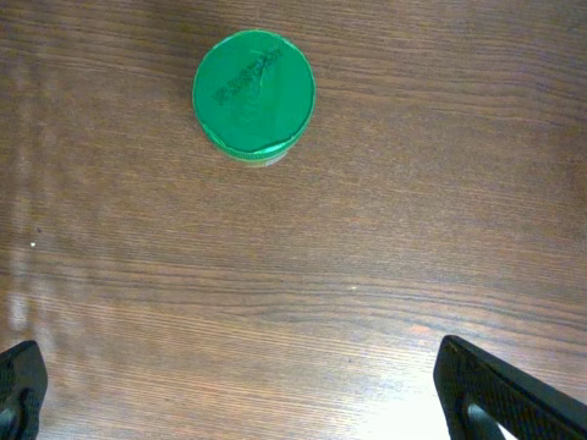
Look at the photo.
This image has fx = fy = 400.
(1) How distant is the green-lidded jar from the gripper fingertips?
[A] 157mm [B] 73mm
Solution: A
